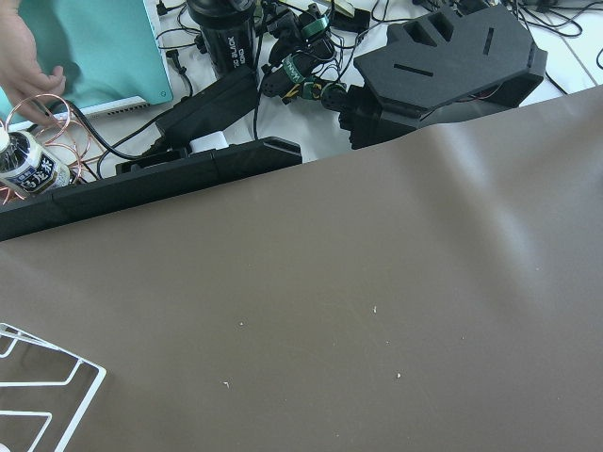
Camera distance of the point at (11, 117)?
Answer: 63.3 cm
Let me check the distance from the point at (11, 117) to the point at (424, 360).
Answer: 65.0 cm
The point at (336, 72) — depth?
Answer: 72.1 cm
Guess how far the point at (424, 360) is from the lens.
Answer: 45.9 cm
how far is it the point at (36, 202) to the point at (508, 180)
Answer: 55.6 cm
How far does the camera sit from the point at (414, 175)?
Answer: 54.6 cm
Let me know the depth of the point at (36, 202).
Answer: 49.0 cm
